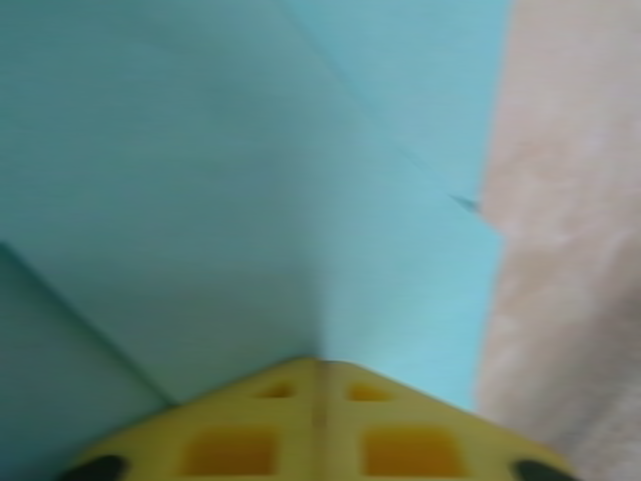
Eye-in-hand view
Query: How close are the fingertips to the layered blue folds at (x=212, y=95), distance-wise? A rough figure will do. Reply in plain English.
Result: 5 cm in a straight line.
